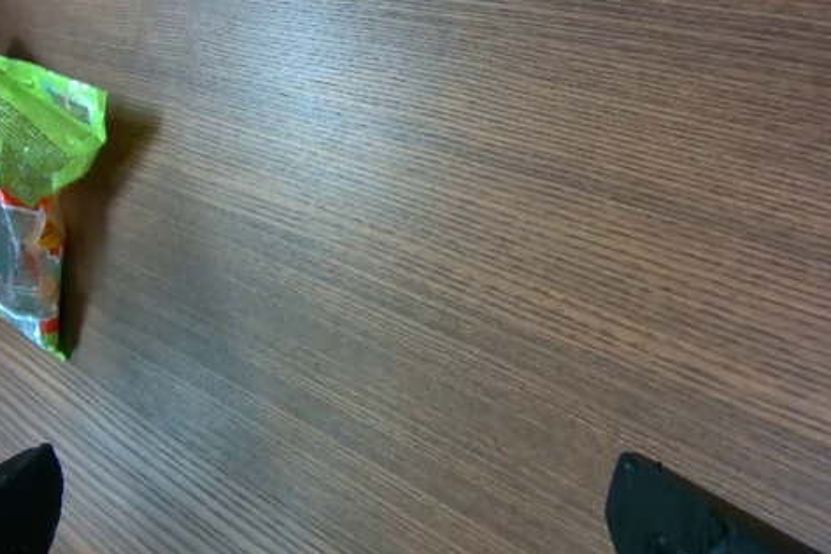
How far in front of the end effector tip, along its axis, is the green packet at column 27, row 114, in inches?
~8.9in.
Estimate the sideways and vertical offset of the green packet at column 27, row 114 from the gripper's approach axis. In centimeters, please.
16.1cm left, 2.3cm up.
